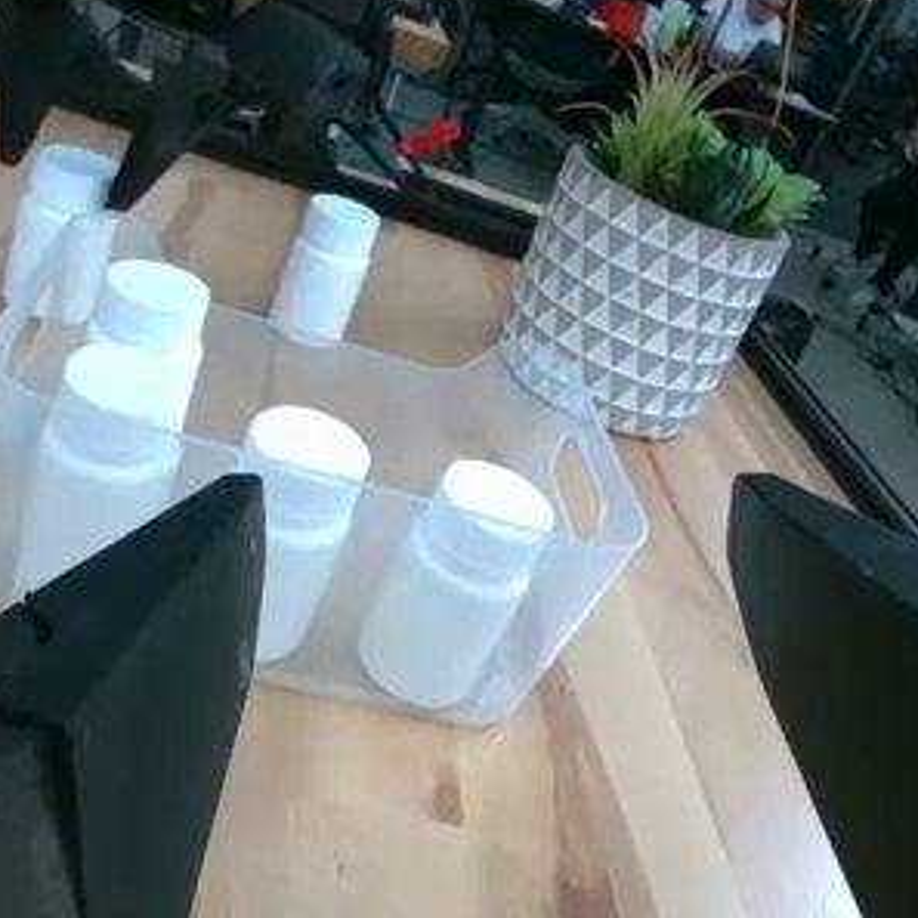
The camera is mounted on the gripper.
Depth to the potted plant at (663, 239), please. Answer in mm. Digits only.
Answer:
508
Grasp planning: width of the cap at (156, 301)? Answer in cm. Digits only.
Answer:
2.9
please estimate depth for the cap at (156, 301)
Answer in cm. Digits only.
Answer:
28.1
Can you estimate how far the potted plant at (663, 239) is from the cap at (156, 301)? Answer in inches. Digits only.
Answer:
11.9
